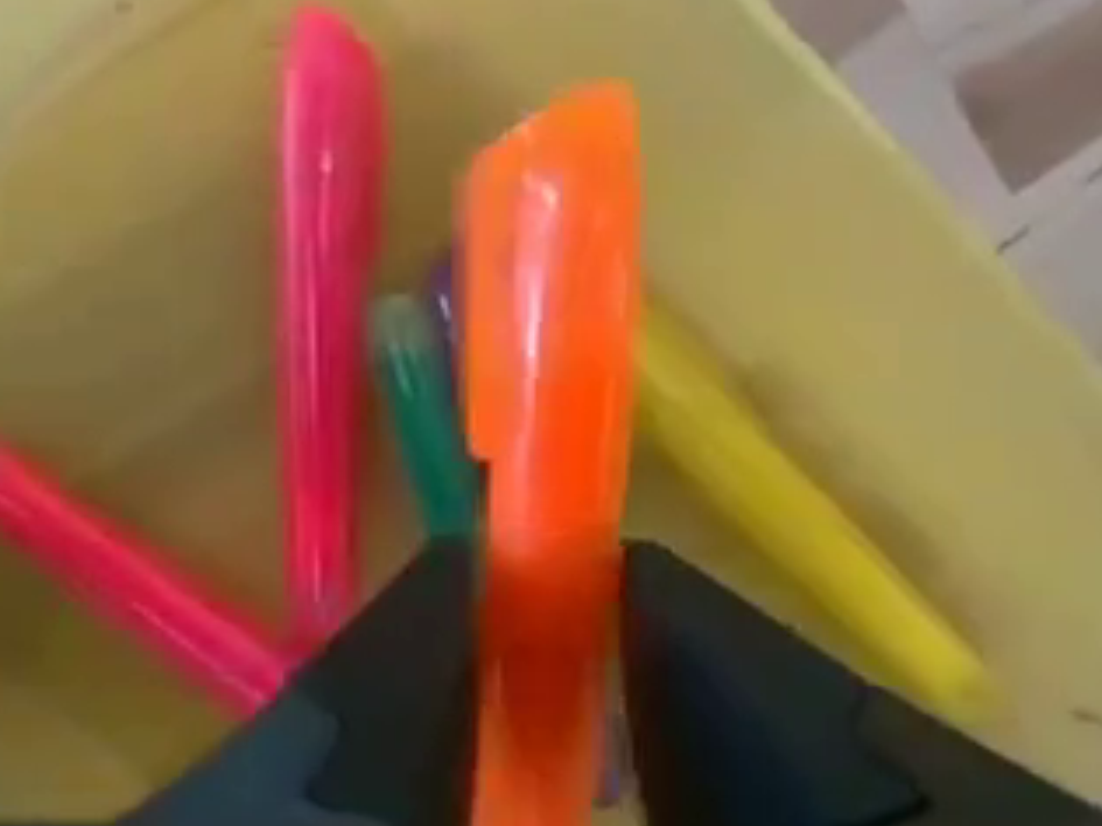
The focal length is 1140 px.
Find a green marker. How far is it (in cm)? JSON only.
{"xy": [407, 355], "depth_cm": 16.5}
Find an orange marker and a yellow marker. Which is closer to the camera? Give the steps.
Orange marker: at (516, 320), depth ≈ 9.7 cm
Yellow marker: at (697, 414), depth ≈ 17.3 cm
Comparison: 9.7 < 17.3
Closer to the camera: orange marker
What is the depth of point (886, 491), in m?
0.18
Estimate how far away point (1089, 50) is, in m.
0.18
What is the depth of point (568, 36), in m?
0.17
